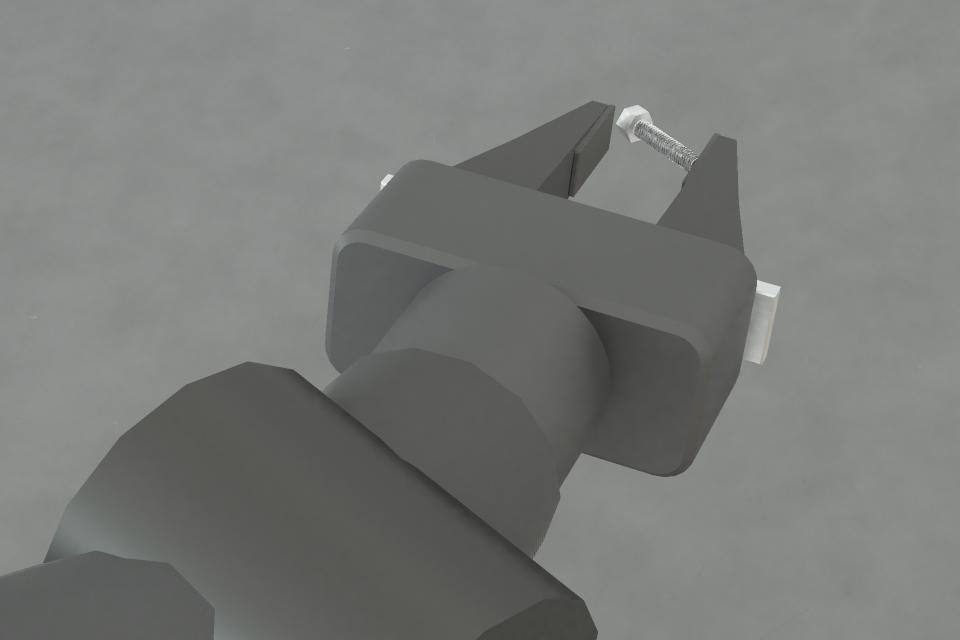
| closer to viewer the bolt located at <644, 130> vs the spot at pixel <660, 199> | the bolt located at <644, 130> |
| deeper of the spot at pixel <139, 123> and the spot at pixel <271, 493> | the spot at pixel <139, 123> |
| closer to camera (the spot at pixel <928, 393> vs the spot at pixel <372, 326>) | the spot at pixel <372, 326> |
| farther object (the spot at pixel <40, 197> | the spot at pixel <687, 178>) | the spot at pixel <40, 197> |
| point-to-point distance the spot at pixel <40, 197>–the bolt located at <644, 130> | 1.45 m |
| 3D distance between the spot at pixel <660, 199> and the spot at pixel <928, 393> | 0.30 m |
